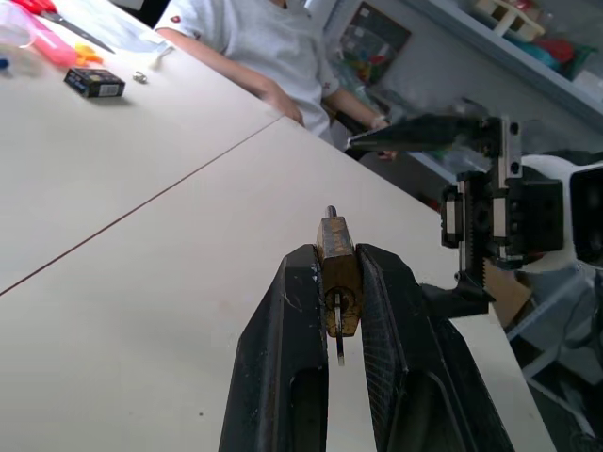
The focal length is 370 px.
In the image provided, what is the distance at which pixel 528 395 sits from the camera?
355 mm

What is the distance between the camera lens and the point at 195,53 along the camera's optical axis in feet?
2.441

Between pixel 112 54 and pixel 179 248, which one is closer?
pixel 179 248

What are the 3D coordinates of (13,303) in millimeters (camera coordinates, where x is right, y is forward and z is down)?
(-140, 178, 37)

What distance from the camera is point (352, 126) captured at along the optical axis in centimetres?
112.7

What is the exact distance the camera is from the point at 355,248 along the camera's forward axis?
0.328ft

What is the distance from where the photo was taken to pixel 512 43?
1.202 m

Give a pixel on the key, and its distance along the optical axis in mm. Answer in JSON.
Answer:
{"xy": [338, 332], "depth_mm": 96}

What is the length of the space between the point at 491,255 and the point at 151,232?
21.7 cm

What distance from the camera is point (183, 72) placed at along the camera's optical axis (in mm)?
557

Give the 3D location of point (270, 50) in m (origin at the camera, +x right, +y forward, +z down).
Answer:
(-0.074, 0.884, -0.425)

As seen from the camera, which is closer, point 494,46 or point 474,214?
point 474,214

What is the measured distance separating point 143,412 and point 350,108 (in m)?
1.083

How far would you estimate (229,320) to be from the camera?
23.8 centimetres

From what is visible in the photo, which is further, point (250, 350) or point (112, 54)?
point (112, 54)

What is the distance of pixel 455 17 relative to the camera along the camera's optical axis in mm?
1177

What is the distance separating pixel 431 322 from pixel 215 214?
0.895 feet

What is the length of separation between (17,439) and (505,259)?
0.739 ft
